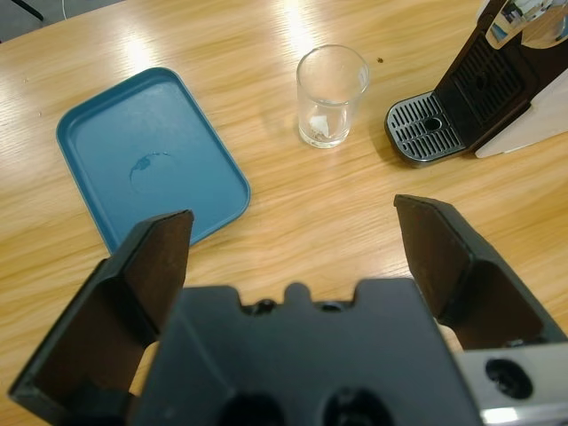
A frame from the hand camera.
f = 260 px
[request] How far is the tray at x=146, y=154 to the coffee at x=323, y=130? A rough figure will do. Spell it out.
[reply] Twenty-two centimetres
[request] Estimate how far pixel x=212, y=279 lies from the drip plate at x=424, y=130 in the physical scene. A rough figure will do. Spell it out.
[reply] Thirty centimetres
[request] Find the distance between pixel x=29, y=158 and pixel x=102, y=216. A rough figure will do. Spell it out.
[reply] Fourteen centimetres
[request] Depth reading at the tray at x=146, y=154? A rough figure will do. Spell it out.
[reply] Thirty-three centimetres
[request] Could you check if the drip plate at x=424, y=130 is closer to the camera than 20 centimetres? Answer yes or no.
[reply] No
